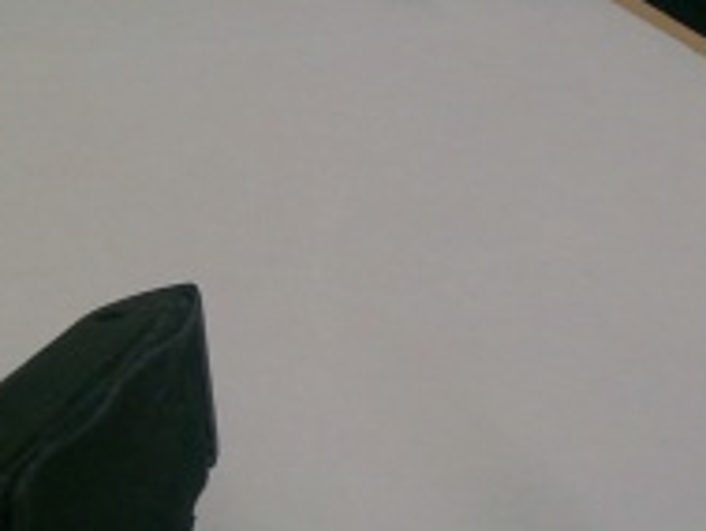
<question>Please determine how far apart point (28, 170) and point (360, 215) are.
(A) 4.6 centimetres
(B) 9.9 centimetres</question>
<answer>B</answer>
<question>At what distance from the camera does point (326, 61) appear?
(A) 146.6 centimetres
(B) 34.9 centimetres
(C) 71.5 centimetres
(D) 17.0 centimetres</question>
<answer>B</answer>
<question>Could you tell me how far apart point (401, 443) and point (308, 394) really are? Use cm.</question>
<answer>2.7 centimetres.</answer>
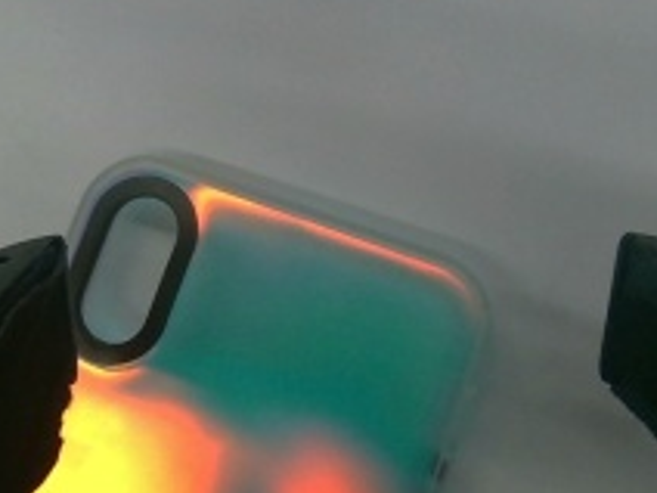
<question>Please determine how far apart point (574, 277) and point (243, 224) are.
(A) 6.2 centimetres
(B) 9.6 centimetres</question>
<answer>A</answer>
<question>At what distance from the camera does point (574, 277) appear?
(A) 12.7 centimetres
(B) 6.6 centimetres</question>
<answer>A</answer>
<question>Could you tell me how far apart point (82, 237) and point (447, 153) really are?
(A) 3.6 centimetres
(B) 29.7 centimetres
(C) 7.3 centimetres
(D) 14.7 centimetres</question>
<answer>C</answer>
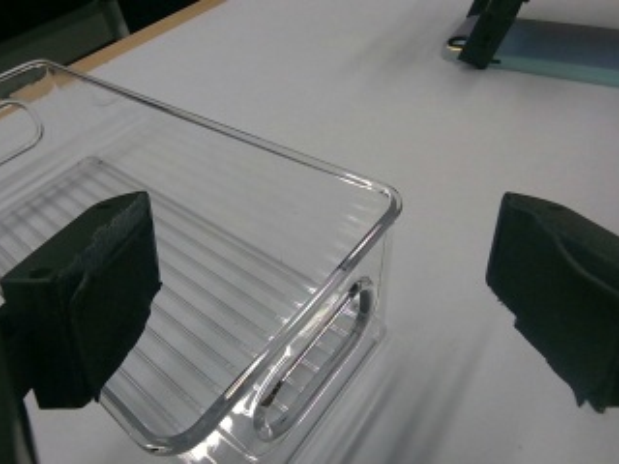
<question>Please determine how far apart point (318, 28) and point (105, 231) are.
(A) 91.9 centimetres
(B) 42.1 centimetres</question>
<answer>B</answer>
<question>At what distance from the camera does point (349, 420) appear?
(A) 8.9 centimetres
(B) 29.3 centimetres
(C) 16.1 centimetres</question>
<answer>C</answer>
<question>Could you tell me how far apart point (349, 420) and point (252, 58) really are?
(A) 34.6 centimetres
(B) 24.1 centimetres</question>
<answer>A</answer>
